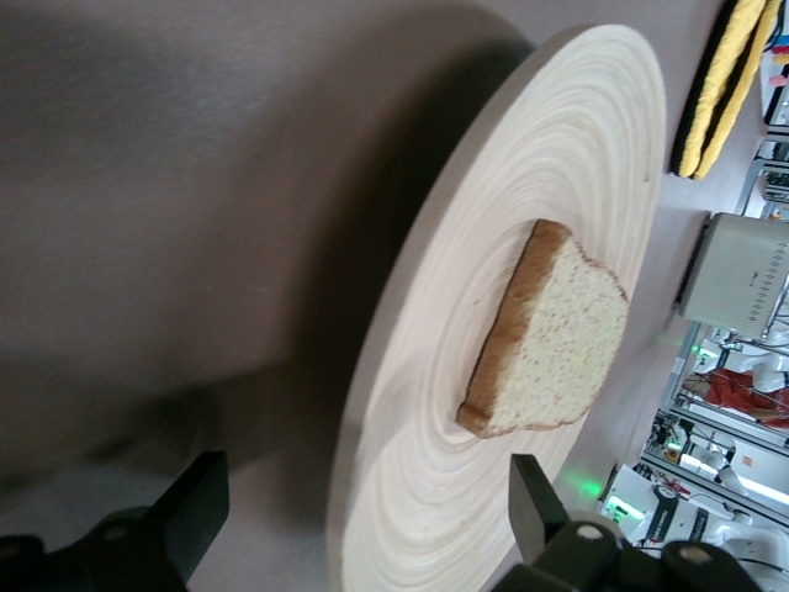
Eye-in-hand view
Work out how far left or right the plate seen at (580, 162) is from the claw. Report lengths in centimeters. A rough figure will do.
Right by 11 centimeters.
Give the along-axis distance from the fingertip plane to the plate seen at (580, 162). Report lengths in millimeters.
Around 101 millimeters.
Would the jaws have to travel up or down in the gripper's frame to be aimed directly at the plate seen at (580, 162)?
Up.
